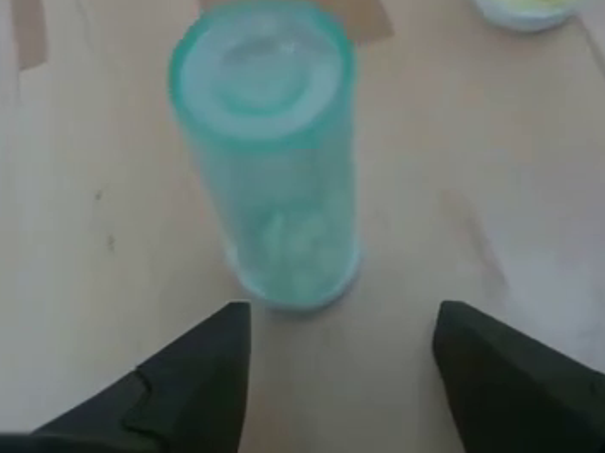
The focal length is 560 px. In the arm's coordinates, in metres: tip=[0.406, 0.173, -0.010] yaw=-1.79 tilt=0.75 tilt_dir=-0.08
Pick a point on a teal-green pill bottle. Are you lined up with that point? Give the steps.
Teal-green pill bottle: pixel (264, 64)
Where the gripper would land if lowered vertically: (348, 327)
Gap right in the image: about -0.007 m
Gap up in the image: about 0.018 m
Image right, in the arm's axes = (cos(yaw), sin(yaw)) = (cos(-1.79), sin(-1.79)) = (-0.217, -0.976)
Image up, in the arm's axes = (-sin(yaw), cos(yaw)) = (0.976, -0.217)
Move = gap right * image right + gap up * image up = -0.007 * (-0.217, -0.976) + 0.018 * (0.976, -0.217) = (0.019, 0.003) m
New position = tip + move = (0.406, 0.173) + (0.019, 0.003) = (0.425, 0.176) m
Distance to move = sqrt(0.019^2 + 0.003^2) = 0.019 m
Lined up (within 0.02 m)? 0.019 < 0.02, so yes
